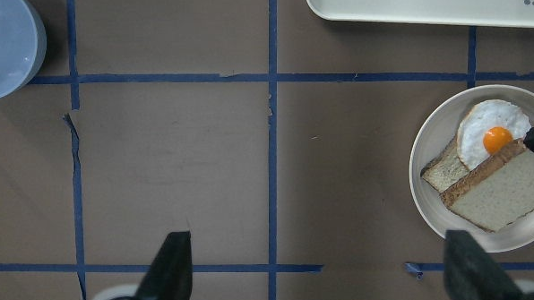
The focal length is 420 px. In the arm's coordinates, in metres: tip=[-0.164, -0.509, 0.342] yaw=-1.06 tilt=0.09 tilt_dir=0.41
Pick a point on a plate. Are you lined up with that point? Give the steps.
Plate: at (437, 131)
Going straight down, the gripper lands at: (292, 132)
Error right in the image ≈ 0.174 m
Error up in the image ≈ 0.000 m
Image right, in the arm's axes = (cos(yaw), sin(yaw)) = (cos(-1.06), sin(-1.06)) = (0.489, -0.872)
Image up, in the arm's axes = (-sin(yaw), cos(yaw)) = (0.872, 0.489)
Move = error right × image right + error up × image up = 0.174 × (0.489, -0.872) + 0.000 × (0.872, 0.489) = (0.085, -0.152) m
New position = tip + move = (-0.164, -0.509) + (0.085, -0.152) = (-0.079, -0.661) m
Distance to move = √(0.085² + (-0.152)²) = 0.174 m
Lined up (within 0.02 m)? 0.174 ≥ 0.02, so no
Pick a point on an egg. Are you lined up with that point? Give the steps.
Egg: at (495, 122)
Going straight down, the gripper lands at: (292, 132)
Error right in the image ≈ 0.236 m
Error up in the image ≈ 0.011 m
Image right, in the arm's axes = (cos(yaw), sin(yaw)) = (cos(-1.06), sin(-1.06)) = (0.489, -0.872)
Image up, in the arm's axes = (-sin(yaw), cos(yaw)) = (0.872, 0.489)
Move = error right × image right + error up × image up = 0.236 × (0.489, -0.872) + 0.011 × (0.872, 0.489) = (0.125, -0.200) m
New position = tip + move = (-0.164, -0.509) + (0.125, -0.200) = (-0.039, -0.709) m
Distance to move = √(0.125² + (-0.200)²) = 0.236 m
Lined up (within 0.02 m)? 0.236 ≥ 0.02, so no
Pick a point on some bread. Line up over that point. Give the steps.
Bread: at (517, 180)
Going straight down, the gripper lands at: (292, 132)
Error right in the image ≈ 0.255 m
Error up in the image ≈ -0.055 m
Image right, in the arm's axes = (cos(yaw), sin(yaw)) = (cos(-1.06), sin(-1.06)) = (0.489, -0.872)
Image up, in the arm's axes = (-sin(yaw), cos(yaw)) = (0.872, 0.489)
Move = error right × image right + error up × image up = 0.255 × (0.489, -0.872) + (-0.055) × (0.872, 0.489) = (0.077, -0.249) m
New position = tip + move = (-0.164, -0.509) + (0.077, -0.249) = (-0.087, -0.758) m
Distance to move = √(0.077² + (-0.249)²) = 0.261 m
Already lined up (within 0.02 m)? 0.261 ≥ 0.02, so no
